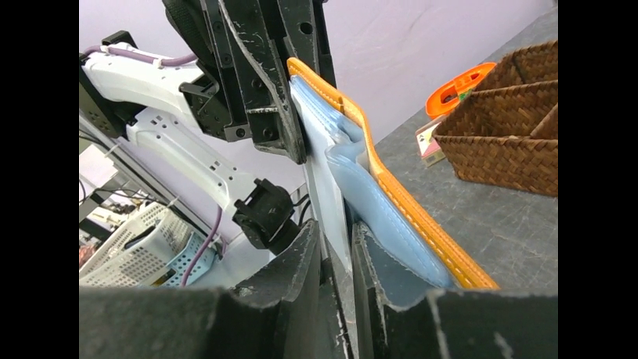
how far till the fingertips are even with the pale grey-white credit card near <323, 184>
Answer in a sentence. The approach depth from the fingertips to the pale grey-white credit card near <323, 184> is about 1.4 centimetres.
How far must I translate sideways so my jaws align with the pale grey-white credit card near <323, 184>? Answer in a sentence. Lining my fingers up with the pale grey-white credit card near <323, 184> takes a sideways move of 0.5 centimetres left.
